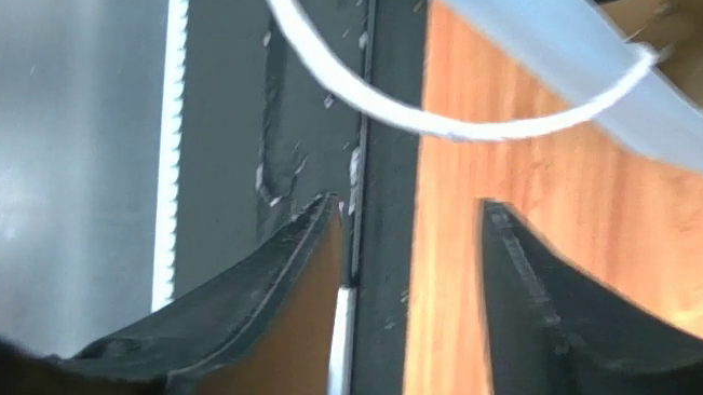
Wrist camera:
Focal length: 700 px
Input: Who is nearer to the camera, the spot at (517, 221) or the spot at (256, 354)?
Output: the spot at (256, 354)
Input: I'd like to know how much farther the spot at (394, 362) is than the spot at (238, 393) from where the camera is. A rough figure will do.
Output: 39 cm
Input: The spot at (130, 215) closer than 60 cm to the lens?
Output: yep
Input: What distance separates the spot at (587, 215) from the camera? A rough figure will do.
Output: 43 cm
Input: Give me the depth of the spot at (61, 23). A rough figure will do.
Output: 47 cm
